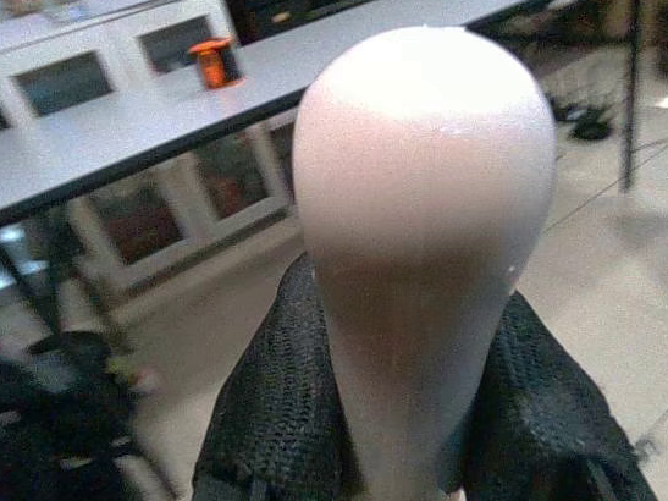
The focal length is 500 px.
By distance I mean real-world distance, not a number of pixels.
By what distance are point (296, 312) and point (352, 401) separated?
0.044ft

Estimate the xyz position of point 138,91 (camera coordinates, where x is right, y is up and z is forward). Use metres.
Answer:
(-0.427, 0.348, 1.085)

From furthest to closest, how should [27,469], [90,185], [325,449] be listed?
[27,469]
[90,185]
[325,449]

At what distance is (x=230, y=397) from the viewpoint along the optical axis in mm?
64

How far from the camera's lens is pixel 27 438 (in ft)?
2.901

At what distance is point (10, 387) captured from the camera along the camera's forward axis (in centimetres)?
93.9

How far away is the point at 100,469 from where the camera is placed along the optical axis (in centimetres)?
91.6

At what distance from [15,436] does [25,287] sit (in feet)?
1.178

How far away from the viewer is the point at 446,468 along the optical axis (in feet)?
0.222

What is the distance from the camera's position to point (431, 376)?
0.058m

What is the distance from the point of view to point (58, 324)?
0.755 meters

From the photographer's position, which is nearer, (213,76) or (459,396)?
(459,396)

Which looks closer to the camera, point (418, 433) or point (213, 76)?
point (418, 433)

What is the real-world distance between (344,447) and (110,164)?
677 millimetres

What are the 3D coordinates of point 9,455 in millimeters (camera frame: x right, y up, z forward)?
(-550, -346, 862)

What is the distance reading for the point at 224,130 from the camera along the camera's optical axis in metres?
0.721

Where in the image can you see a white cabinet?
(61, 60)

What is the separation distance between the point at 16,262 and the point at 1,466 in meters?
0.400
